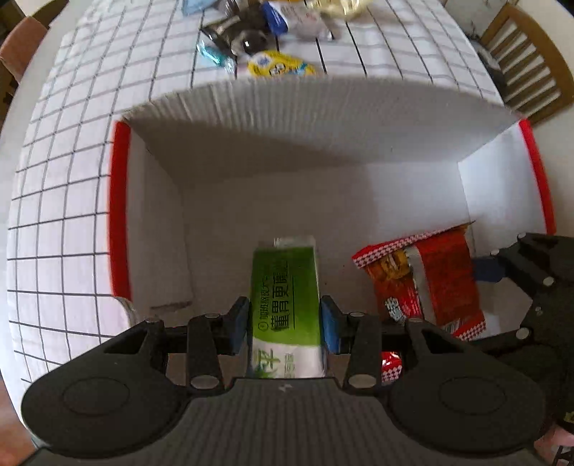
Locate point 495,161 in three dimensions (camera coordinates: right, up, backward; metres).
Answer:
(0.184, 0.068, -0.175)

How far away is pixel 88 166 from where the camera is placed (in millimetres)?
215

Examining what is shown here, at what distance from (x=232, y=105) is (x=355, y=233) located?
13.9 centimetres

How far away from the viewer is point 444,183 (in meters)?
0.228

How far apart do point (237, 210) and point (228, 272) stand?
50 millimetres

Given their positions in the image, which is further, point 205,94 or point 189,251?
point 189,251

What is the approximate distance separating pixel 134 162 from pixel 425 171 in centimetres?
24.0

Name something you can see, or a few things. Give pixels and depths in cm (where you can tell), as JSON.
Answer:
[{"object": "tabletop", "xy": [65, 172], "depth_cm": 21.3}, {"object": "white box", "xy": [280, 118], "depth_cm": 14.9}, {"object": "green packet", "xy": [285, 298]}]

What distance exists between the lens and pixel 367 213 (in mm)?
220

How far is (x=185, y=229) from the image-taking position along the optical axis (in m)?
0.209

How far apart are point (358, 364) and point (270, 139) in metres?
0.147

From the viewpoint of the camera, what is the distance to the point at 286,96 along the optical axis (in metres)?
0.130

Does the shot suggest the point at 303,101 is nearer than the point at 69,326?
Yes

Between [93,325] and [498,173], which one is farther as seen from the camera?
[93,325]

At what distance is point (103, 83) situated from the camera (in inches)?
9.08

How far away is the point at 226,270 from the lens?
207 mm

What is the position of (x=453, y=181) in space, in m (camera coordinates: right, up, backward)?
(0.171, 0.058, -0.229)

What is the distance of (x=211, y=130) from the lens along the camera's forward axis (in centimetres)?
14.7
